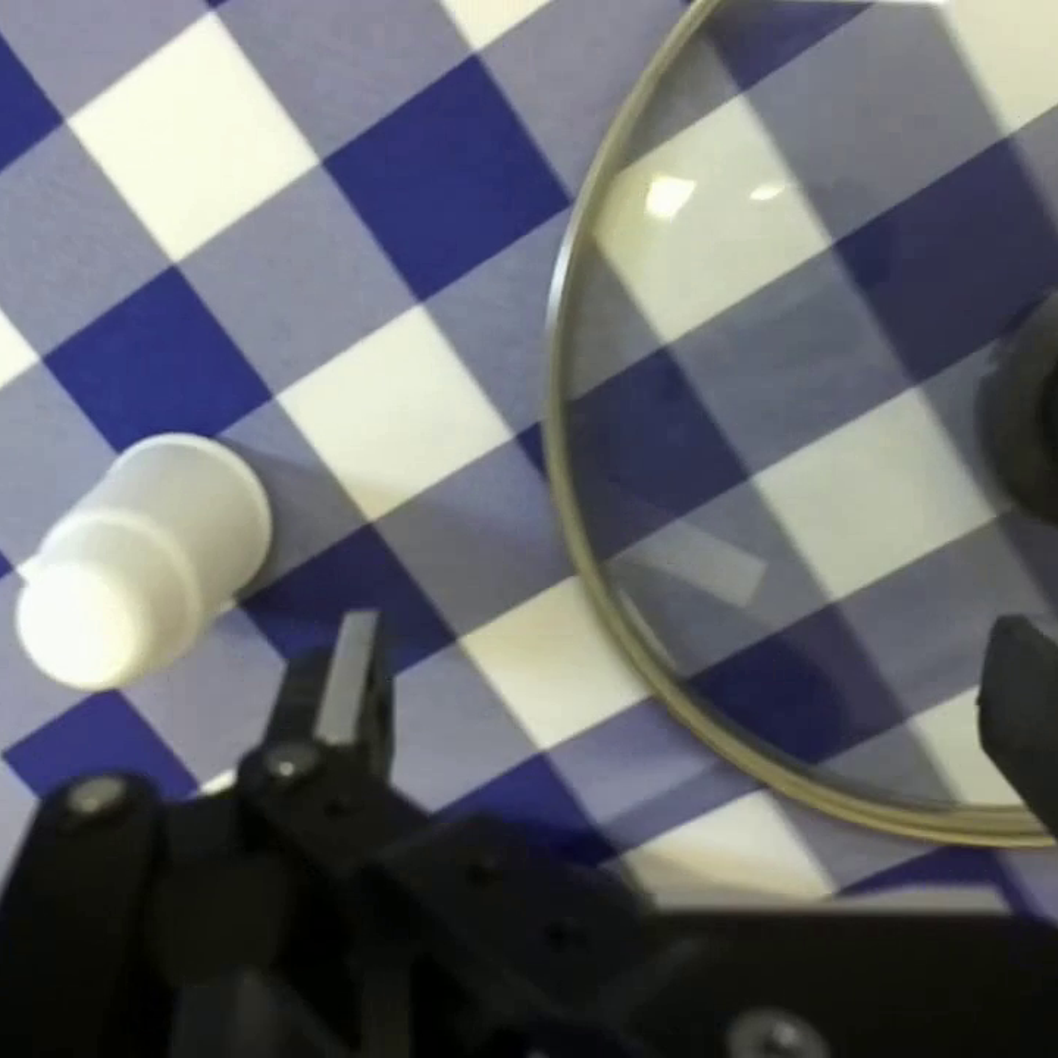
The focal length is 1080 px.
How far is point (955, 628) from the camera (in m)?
0.287
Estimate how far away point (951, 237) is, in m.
0.254
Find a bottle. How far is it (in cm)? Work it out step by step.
Location: (149, 559)
Endpoints: (76, 502), (209, 629)
Span in pixels = sqrt((209 - 76)^2 + (629 - 502)^2) = 184 px
True span: about 4.1 cm
Distance = focal length * true span / span in pixels = 1080 * 4.1 / 184 = 24.1 cm
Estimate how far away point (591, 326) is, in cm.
26.8
